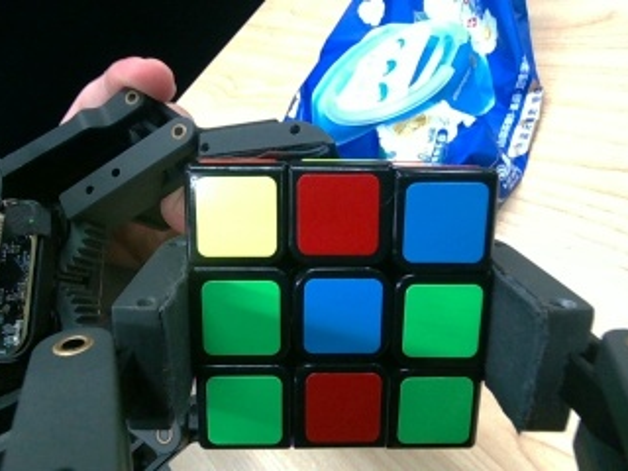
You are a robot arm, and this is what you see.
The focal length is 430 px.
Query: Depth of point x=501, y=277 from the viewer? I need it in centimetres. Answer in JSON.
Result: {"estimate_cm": 8.2}
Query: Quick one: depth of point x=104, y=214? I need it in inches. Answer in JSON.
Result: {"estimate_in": 5.3}
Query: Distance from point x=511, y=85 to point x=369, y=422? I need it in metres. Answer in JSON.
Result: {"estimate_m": 0.213}
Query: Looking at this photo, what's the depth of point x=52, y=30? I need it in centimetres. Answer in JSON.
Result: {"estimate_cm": 75.6}
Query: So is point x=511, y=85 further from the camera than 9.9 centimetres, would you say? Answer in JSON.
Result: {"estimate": true}
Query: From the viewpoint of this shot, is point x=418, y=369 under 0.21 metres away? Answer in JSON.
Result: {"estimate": true}
